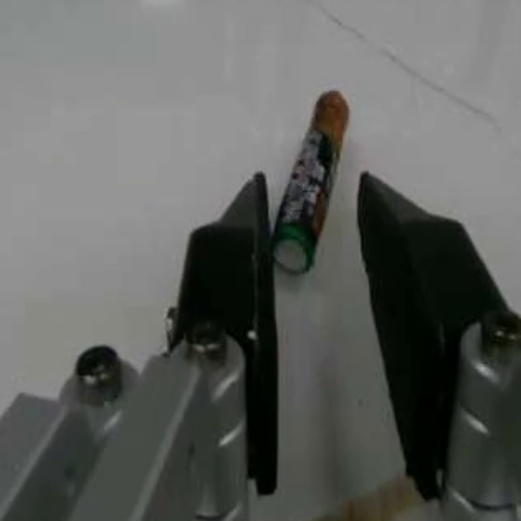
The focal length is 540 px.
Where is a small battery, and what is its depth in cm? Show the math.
Pixel: (311, 181)
Opposite edges: (289, 176), (330, 187)
Span in pixels = √((330 - 289)² + (187 - 176)²) = 42 px
Physical span ≈ 1.0 cm
Depth = focal length × physical span / span in pixels = 540 × 1.0 / 42 = 12.9 cm
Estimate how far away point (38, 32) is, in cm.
17.5
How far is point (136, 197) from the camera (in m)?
0.131
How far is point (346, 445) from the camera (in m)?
0.096
